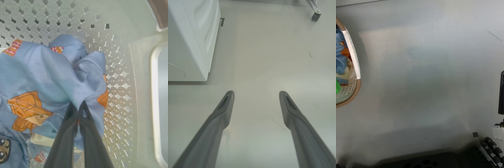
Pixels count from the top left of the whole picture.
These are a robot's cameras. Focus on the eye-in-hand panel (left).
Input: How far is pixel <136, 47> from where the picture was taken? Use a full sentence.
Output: From the lens, pixel <136, 47> is about 10 centimeters away.
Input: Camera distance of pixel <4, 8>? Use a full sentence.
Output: Seen from the camera, pixel <4, 8> lies at a depth of 9 centimeters.
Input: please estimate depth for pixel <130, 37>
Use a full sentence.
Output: The distance between the lens and pixel <130, 37> is 10 centimeters.
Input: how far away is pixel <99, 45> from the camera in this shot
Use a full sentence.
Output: The distance from the camera to pixel <99, 45> is 13 centimeters.
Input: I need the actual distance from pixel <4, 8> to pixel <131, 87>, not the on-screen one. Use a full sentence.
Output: From pixel <4, 8> to pixel <131, 87> it is 14 centimeters.
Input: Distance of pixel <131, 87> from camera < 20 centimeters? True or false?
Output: True
